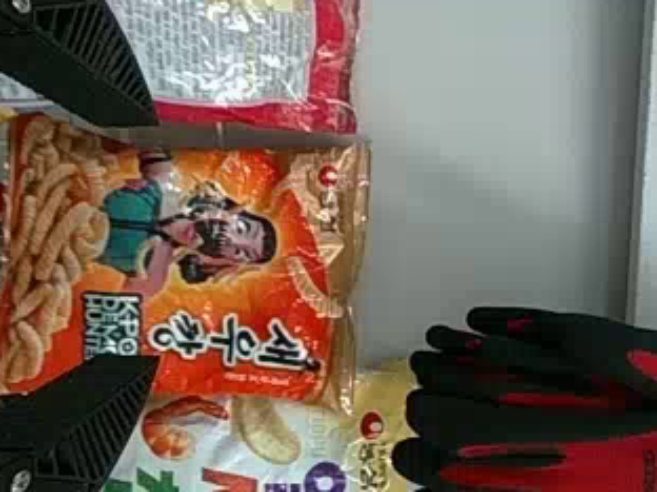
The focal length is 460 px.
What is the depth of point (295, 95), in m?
0.266
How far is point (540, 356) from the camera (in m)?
0.206
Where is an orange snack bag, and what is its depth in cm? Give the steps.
Location: (184, 251)
Opposite edges: (6, 252), (354, 281)
Apparent size = sqrt((354 - 6)**2 + (281 - 252)**2) = 349 px
Real size ~ 20.3 cm
Depth = focal length * real size / apparent size = 460 * 20.3 / 349 = 26.8 cm
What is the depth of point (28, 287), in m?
0.256
